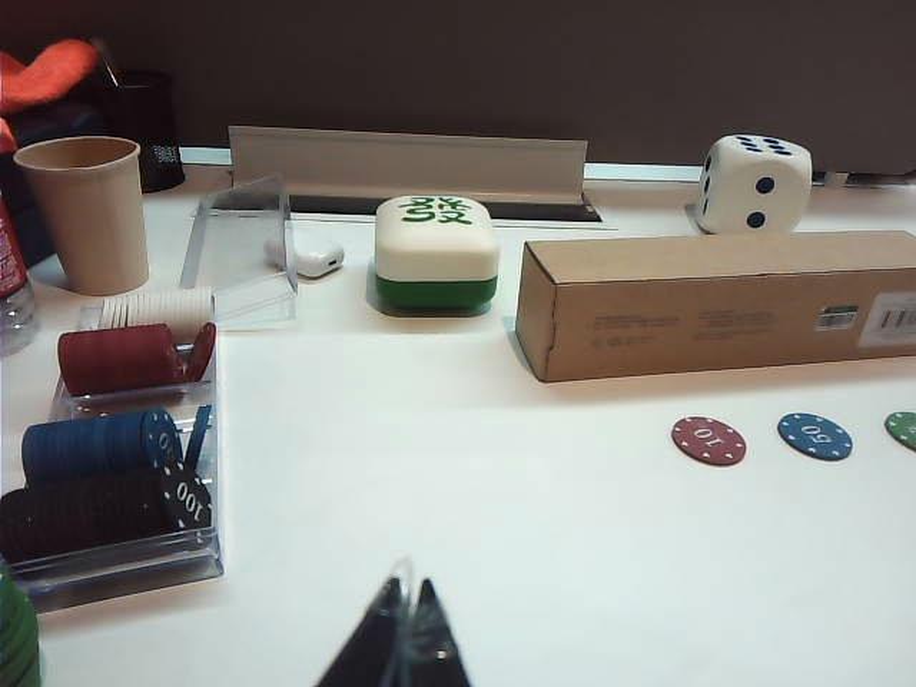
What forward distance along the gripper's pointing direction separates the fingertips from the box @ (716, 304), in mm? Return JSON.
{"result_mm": 293}
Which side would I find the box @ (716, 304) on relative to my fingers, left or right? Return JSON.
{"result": "right"}
